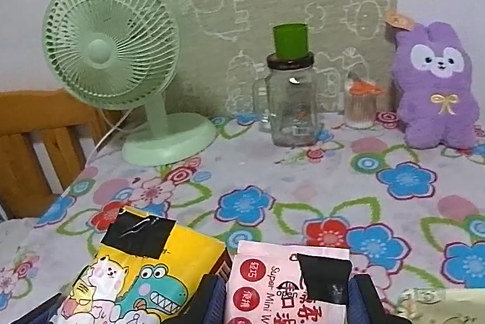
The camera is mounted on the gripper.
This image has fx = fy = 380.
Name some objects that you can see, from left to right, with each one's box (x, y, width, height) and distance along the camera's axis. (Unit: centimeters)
- small glass jar: [264, 52, 56, 95]; 55.5 cm
- small glass jar: [344, 74, 39, 55]; 60.0 cm
- purple plush toy: [392, 22, 87, 127]; 54.5 cm

